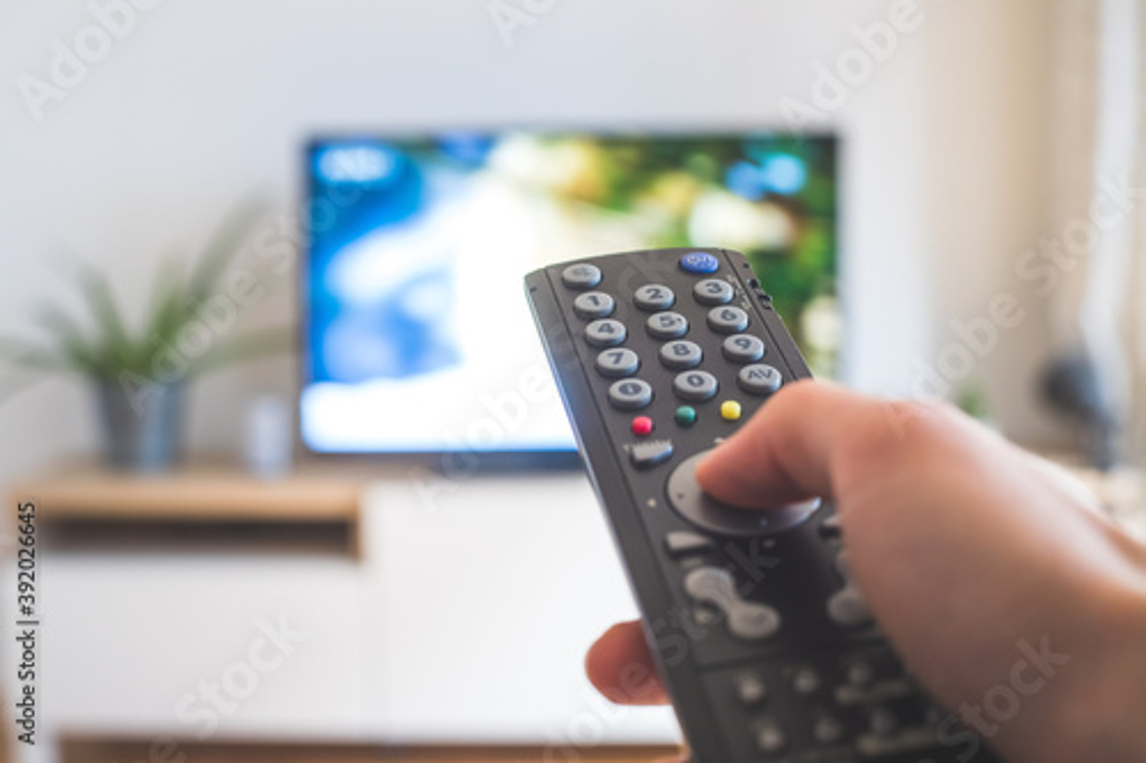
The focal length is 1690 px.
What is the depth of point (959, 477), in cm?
33.4
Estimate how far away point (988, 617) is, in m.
0.33
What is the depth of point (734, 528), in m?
0.35
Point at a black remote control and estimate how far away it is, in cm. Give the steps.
Location: (713, 557)
Edge pixels: (599, 260), (837, 759)
Apparent span = sqrt((837 - 599)**2 + (759 - 260)**2) = 553 px
True span ~ 11.5 cm
Depth = focal length * true span / apparent span = 1690 * 11.5 / 553 = 35.1 cm
